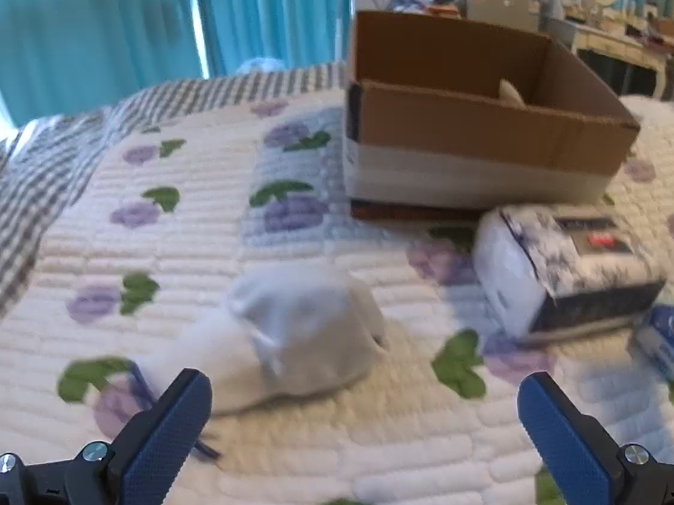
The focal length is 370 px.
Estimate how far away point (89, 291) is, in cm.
20.9
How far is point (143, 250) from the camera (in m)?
0.243
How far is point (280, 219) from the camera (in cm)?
27.4
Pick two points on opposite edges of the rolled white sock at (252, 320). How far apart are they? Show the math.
True span: about 6.4 cm
Endpoints: (243, 273), (270, 401)
Span in pixels = sqrt((270 - 243)^2 + (401 - 273)^2) = 131 px
